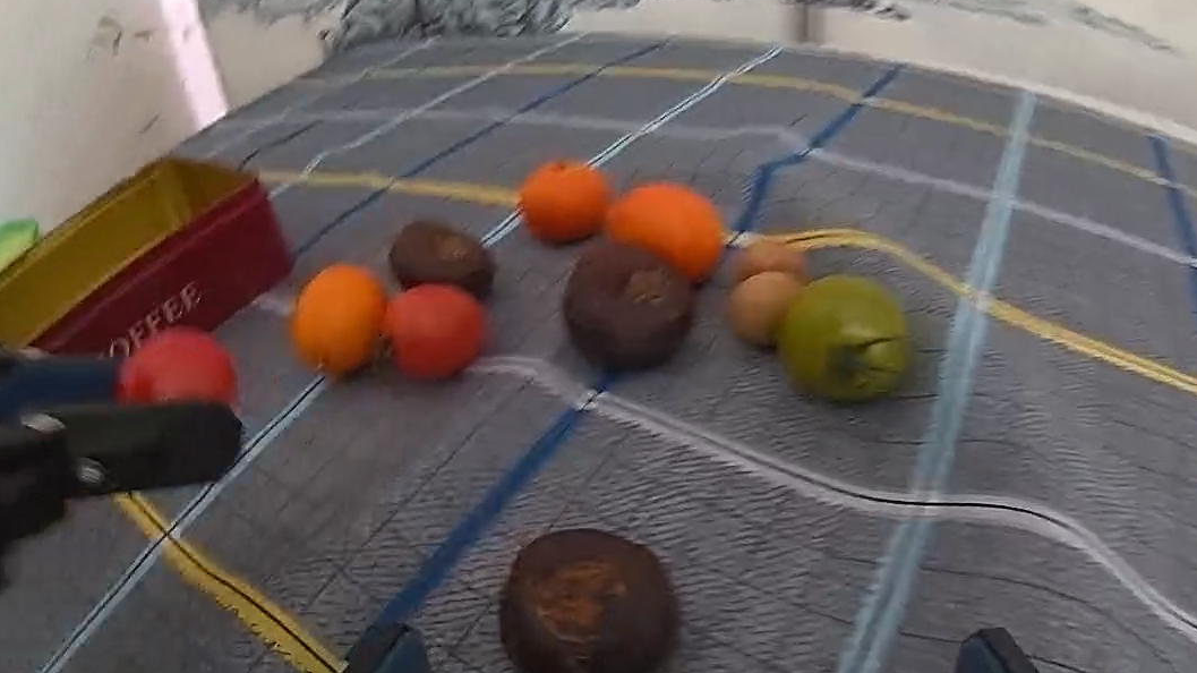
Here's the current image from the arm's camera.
Suppose the red tomato at 438,325 is to be moved into the small orange oval fruit at 672,222's column of the photo. Is the needed shift toward the left? no
If a point cloud filter discards everything nearer than a cutoff distance, which of the red tomato at 438,325 or the dark fruit at 589,616 could survive while the other is cut? the red tomato
Would a camera move just long enough to touch the red tomato at 438,325 be too short to touch the dark fruit at 589,616? no
If I'm facing the camera, should I look to my right or left of the green tomato at 841,340 to find the dark fruit at 589,616? right
Would moving the green tomato at 841,340 rightward in the camera view bring it horizontally closer to the red tomato at 438,325? no
